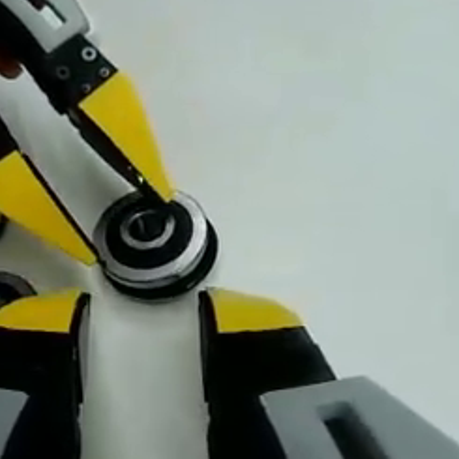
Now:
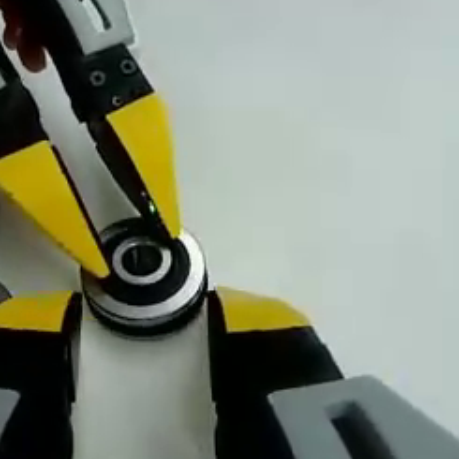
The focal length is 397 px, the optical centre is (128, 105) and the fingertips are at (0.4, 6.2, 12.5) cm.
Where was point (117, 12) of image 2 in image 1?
[69, 6]
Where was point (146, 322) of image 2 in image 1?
[160, 283]
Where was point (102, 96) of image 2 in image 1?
[71, 87]
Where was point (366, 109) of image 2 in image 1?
[342, 58]
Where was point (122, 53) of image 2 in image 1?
[81, 42]
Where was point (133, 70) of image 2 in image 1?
[95, 56]
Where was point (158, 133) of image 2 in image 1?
[131, 110]
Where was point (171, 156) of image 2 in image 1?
[149, 128]
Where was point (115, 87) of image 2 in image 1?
[81, 76]
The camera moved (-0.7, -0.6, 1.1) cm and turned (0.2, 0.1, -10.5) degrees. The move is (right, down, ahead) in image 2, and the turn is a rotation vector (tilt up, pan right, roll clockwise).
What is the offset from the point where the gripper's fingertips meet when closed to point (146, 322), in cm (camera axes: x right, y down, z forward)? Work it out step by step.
In image 1: (160, 283)
Lens distortion: too large to triangulate
Depth ≈ 11.0 cm
Right of the camera ≈ 0.6 cm
Down from the camera ≈ 6.7 cm
From the fingertips = (right, down, depth) - fingertips = (0.6, 6.7, 11.0) - (0.4, 6.2, 12.5) = (0.2, 0.5, -1.5) cm
Between the fingers? yes
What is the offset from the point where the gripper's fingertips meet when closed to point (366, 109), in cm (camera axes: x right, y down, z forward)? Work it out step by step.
In image 1: (342, 58)
Lens distortion: too large to triangulate
Depth ≈ 20.8 cm
Right of the camera ≈ 14.3 cm
Down from the camera ≈ 0.2 cm
From the fingertips = (right, down, depth) - fingertips = (14.3, 0.2, 20.8) - (0.4, 6.2, 12.5) = (13.9, -6.0, 8.3) cm
Between the fingers? no
